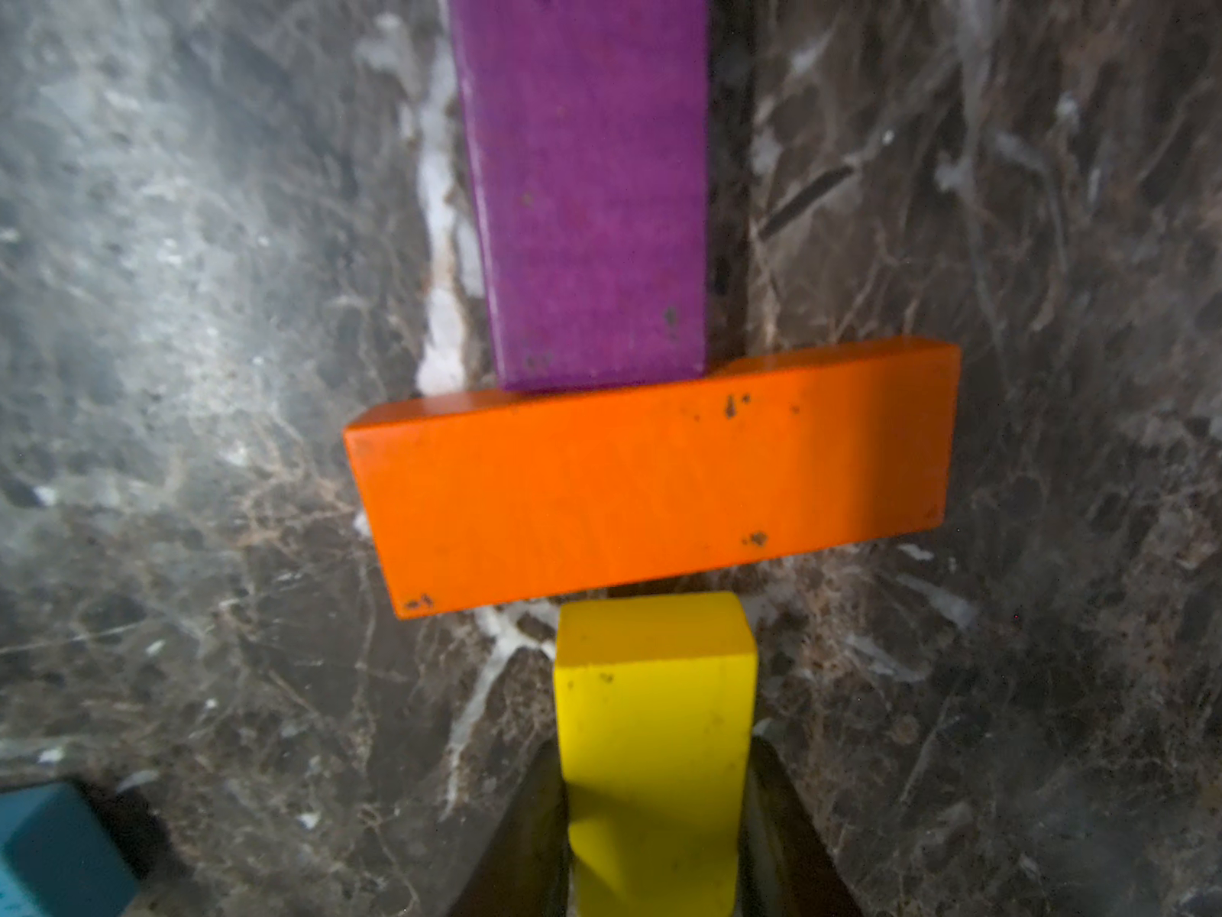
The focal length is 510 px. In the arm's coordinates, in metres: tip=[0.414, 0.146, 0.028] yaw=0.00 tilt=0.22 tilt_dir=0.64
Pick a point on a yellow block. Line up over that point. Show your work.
Yellow block: at (654, 697)
Going straight down, the gripper lands at: (649, 764)
Offset right in the image ≈ -0.002 m
Offset up in the image ≈ 0.025 m
Image right, in the arm's axes = (cos(yaw), sin(yaw)) = (cos(0.00), sin(0.00)) = (1.000, 0.000)
Image up, in the arm's axes = (-sin(yaw), cos(yaw)) = (0.000, 1.000)
Move = offset right * image right + offset up * image up = -0.002 * (1.000, 0.000) + 0.025 * (0.000, 1.000) = (-0.002, 0.025) m
Goal = tip + move = (0.414, 0.146) + (-0.002, 0.025) = (0.412, 0.171) m
Distance to move = sqrt((-0.002)^2 + 0.025^2) = 0.025 m
Lined up already (within 0.02 m)? 0.025 >= 0.02, so no
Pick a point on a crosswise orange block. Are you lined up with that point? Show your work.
Crosswise orange block: at (651, 475)
Going straight down, the gripper lands at: (649, 764)
Offset right in the image ≈ -0.001 m
Offset up in the image ≈ 0.053 m
Image right, in the arm's axes = (cos(yaw), sin(yaw)) = (cos(0.00), sin(0.00)) = (1.000, 0.000)
Image up, in the arm's axes = (-sin(yaw), cos(yaw)) = (0.000, 1.000)
Move = offset right * image right + offset up * image up = -0.001 * (1.000, 0.000) + 0.053 * (0.000, 1.000) = (-0.001, 0.053) m
Goal = tip + move = (0.414, 0.146) + (-0.001, 0.053) = (0.413, 0.199) m
Distance to move = sqrt((-0.001)^2 + 0.053^2) = 0.053 m
Lined up (within 0.02 m)? 0.053 >= 0.02, so no
